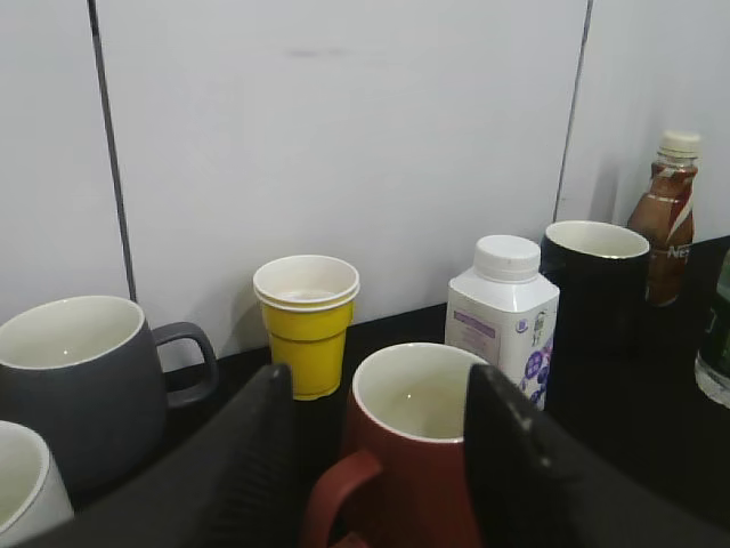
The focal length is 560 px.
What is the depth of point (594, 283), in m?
0.432
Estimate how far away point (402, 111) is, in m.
0.439
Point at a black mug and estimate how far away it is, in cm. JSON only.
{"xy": [82, 381], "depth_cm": 28.5}
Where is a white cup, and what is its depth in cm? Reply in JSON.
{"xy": [34, 499], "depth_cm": 19.8}
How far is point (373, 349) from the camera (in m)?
0.450
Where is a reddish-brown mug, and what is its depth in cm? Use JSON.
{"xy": [396, 485], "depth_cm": 24.4}
